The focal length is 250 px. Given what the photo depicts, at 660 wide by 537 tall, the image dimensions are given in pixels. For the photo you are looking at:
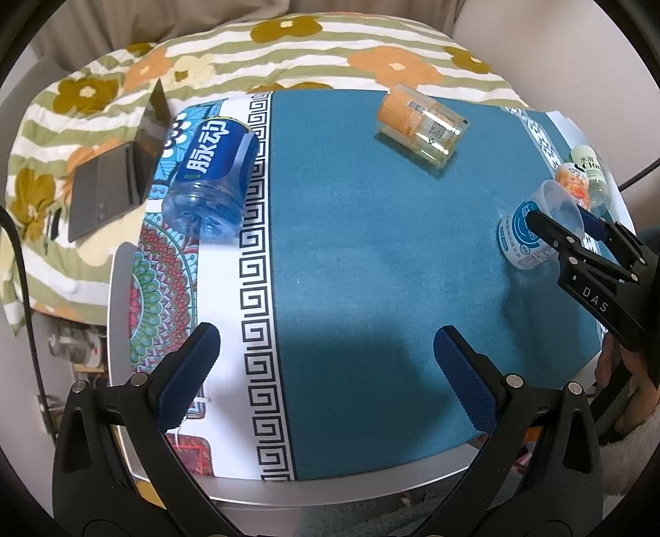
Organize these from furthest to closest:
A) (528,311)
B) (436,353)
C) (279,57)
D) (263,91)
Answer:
(279,57)
(263,91)
(528,311)
(436,353)

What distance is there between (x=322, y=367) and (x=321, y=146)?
0.198 meters

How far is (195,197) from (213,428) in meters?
0.169

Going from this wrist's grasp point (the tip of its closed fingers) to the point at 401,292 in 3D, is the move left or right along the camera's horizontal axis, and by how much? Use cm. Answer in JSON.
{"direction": "right", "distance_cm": 5.6}

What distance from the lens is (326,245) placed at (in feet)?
0.658

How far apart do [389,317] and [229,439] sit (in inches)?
6.17

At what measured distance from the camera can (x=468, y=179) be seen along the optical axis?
0.232 metres

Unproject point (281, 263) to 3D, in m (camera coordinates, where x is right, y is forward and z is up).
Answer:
(-0.037, 0.194, -0.009)

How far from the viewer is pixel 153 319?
165mm

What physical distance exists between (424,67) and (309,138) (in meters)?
0.672

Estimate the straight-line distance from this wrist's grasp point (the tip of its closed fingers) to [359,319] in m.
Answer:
0.058

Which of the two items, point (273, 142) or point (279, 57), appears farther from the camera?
point (279, 57)

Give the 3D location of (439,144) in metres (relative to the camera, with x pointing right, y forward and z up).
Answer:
(0.098, 0.195, 0.095)

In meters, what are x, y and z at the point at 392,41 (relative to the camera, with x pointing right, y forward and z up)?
(0.224, 0.648, 0.743)

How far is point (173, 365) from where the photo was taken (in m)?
0.070

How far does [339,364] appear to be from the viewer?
0.170m

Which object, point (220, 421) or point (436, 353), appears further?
point (220, 421)

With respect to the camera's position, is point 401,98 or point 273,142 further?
point 273,142

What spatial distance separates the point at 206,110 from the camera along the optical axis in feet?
0.828

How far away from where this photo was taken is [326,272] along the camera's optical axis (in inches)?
7.60

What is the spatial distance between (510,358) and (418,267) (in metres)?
0.125

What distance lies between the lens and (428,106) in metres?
0.188

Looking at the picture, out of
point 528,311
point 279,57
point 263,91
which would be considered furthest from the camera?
point 279,57

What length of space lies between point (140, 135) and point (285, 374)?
0.713m

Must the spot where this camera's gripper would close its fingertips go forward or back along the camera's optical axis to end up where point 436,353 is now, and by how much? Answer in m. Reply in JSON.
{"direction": "back", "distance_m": 0.026}

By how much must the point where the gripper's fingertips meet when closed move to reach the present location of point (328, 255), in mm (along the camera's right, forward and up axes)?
(0, 67, 33)

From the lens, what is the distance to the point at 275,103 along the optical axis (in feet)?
0.843
